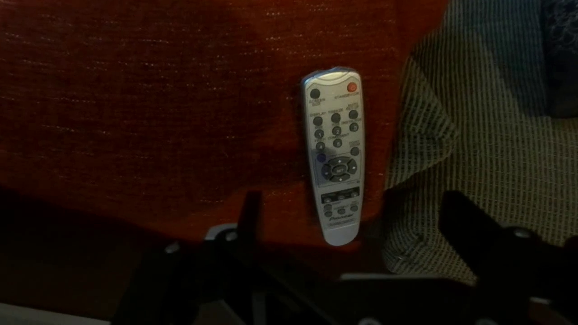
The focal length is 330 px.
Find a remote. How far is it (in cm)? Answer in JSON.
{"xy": [332, 95], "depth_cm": 24.5}
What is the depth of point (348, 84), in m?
0.244
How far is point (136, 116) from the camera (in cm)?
27.6
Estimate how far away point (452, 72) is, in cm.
40.5
